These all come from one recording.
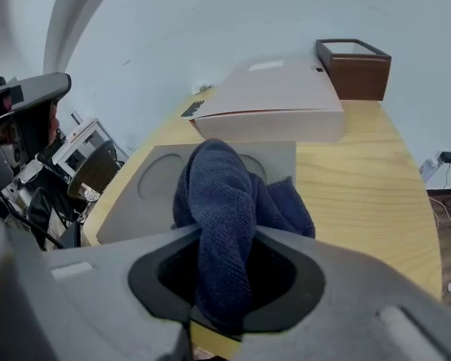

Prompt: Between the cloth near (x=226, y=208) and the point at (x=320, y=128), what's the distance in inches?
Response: ~7.0 in.

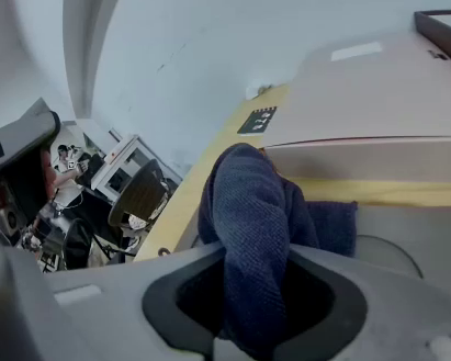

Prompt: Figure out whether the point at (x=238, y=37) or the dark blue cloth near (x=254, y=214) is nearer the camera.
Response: The dark blue cloth near (x=254, y=214).

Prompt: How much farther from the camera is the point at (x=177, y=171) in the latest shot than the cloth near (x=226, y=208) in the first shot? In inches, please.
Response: 64.4 in.

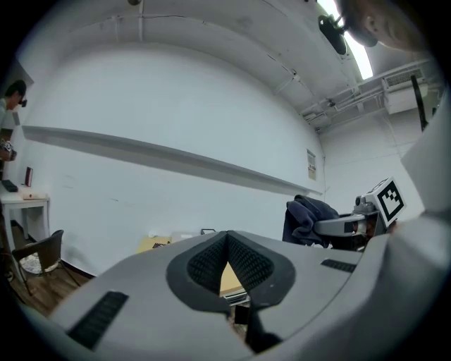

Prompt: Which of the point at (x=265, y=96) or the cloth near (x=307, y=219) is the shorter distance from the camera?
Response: The cloth near (x=307, y=219).

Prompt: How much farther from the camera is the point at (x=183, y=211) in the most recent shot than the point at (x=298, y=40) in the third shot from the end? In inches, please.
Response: 24.9 in.

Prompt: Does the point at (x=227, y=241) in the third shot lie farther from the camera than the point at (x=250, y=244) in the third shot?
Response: Yes.

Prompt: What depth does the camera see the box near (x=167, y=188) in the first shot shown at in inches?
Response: ~7.1 in.

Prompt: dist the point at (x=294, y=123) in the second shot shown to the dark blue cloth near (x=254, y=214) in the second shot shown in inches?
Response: ~5.1 in.

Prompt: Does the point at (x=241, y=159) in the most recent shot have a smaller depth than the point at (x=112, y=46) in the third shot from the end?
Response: No.

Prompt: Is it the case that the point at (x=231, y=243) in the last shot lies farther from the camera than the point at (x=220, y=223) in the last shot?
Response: No.

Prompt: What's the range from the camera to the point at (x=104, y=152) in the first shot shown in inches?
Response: ~33.5 in.

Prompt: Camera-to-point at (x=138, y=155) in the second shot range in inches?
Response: ~66.2 in.

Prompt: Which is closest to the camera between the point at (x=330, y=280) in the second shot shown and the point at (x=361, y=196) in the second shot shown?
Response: The point at (x=330, y=280) in the second shot shown.

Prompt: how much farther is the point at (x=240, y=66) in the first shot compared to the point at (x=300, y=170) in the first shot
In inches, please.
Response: ~6.9 in.

